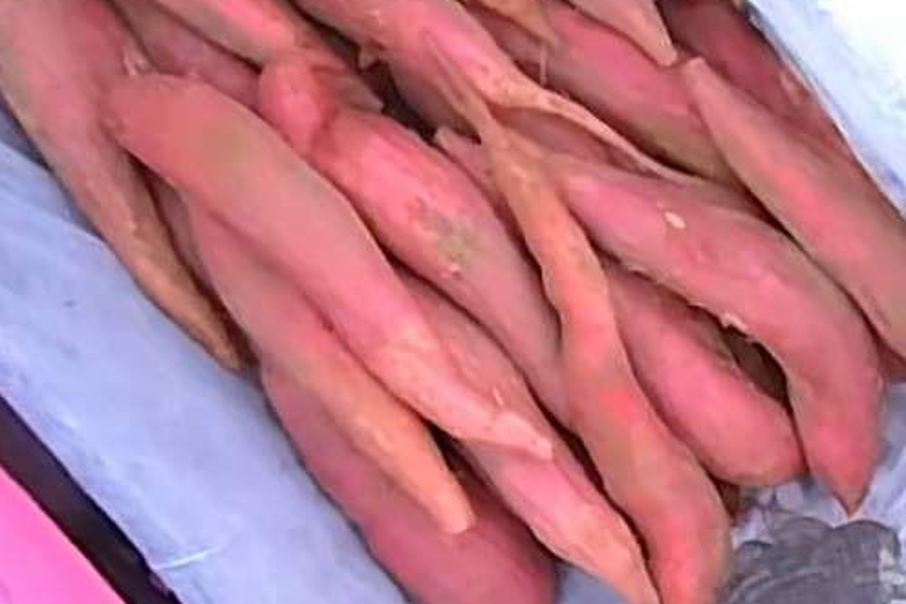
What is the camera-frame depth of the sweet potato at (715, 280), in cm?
54.4
